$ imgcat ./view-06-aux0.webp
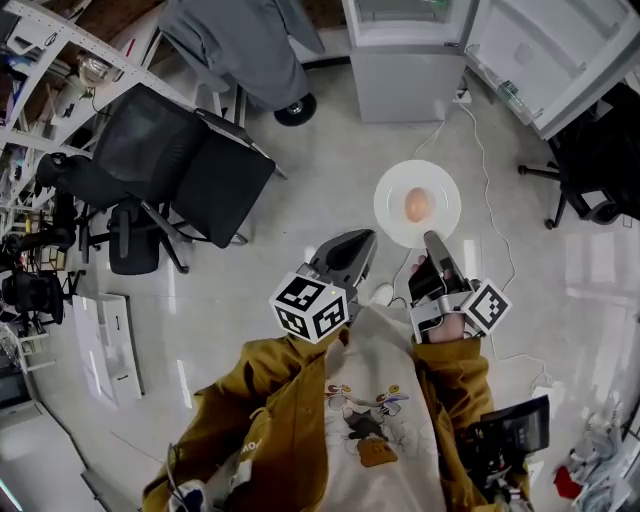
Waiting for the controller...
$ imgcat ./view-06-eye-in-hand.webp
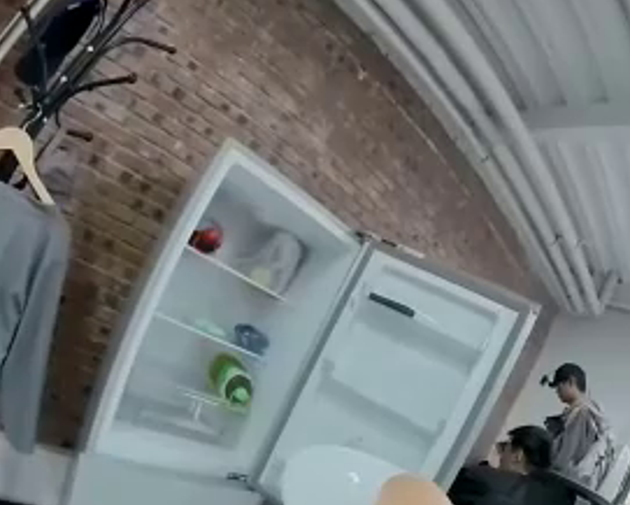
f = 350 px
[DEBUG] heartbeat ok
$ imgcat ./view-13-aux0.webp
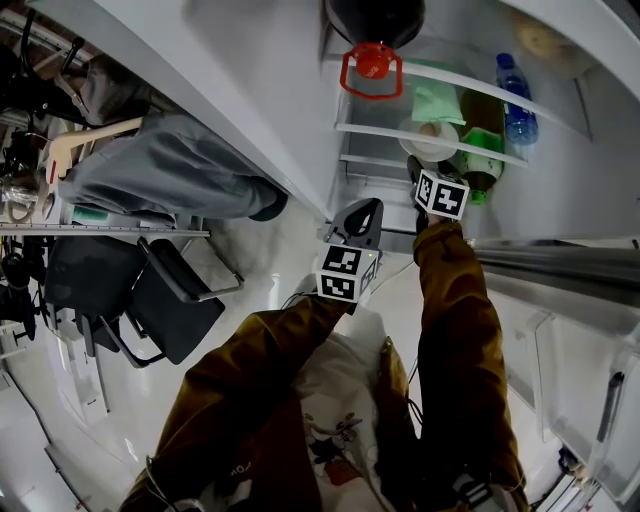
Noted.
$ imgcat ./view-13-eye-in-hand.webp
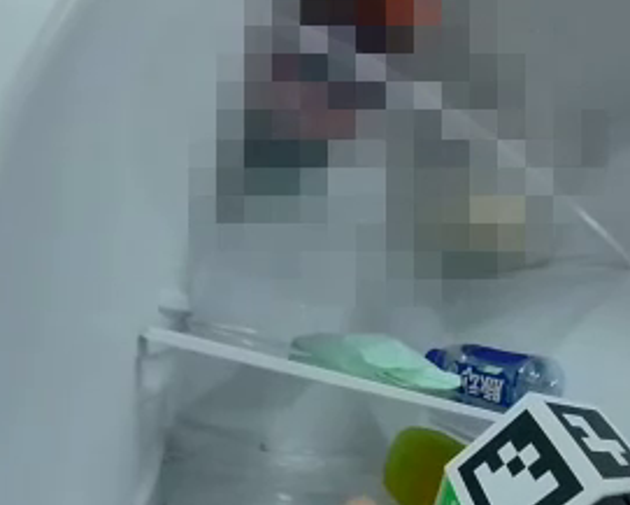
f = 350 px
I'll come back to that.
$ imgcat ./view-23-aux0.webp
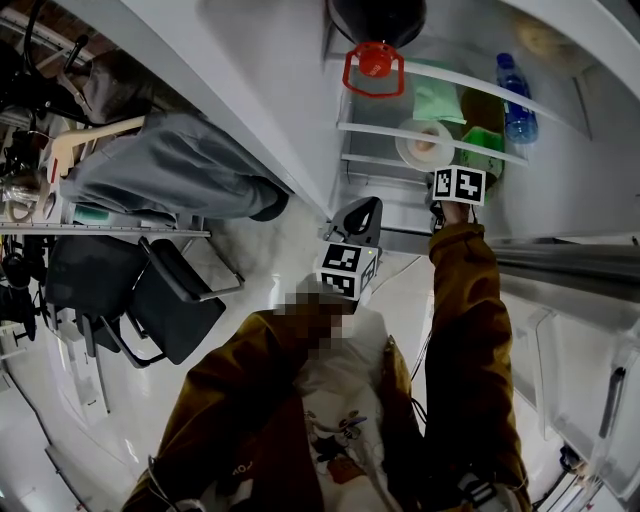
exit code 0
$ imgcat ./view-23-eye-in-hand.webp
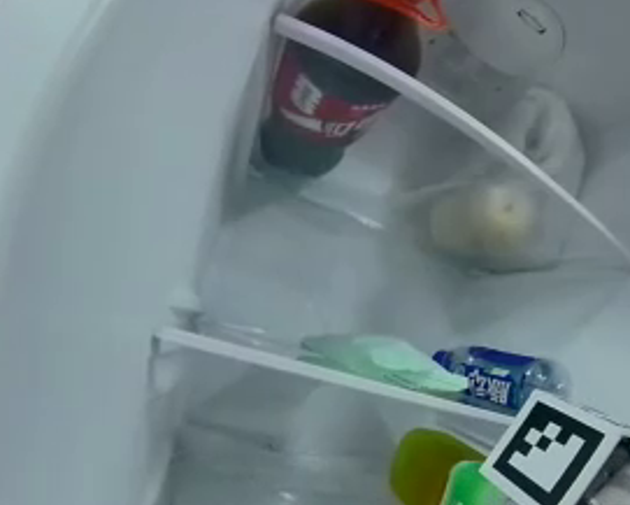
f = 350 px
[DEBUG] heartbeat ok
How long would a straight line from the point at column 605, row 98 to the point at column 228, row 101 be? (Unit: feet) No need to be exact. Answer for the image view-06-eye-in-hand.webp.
6
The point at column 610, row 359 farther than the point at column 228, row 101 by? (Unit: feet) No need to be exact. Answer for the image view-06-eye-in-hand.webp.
3
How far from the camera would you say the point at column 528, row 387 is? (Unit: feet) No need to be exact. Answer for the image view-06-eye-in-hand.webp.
9
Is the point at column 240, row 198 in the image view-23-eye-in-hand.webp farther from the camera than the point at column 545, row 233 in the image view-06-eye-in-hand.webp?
nope
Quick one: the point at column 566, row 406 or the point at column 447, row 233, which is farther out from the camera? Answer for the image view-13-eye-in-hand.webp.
point at column 447, row 233
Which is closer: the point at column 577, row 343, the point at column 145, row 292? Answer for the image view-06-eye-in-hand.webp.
point at column 145, row 292
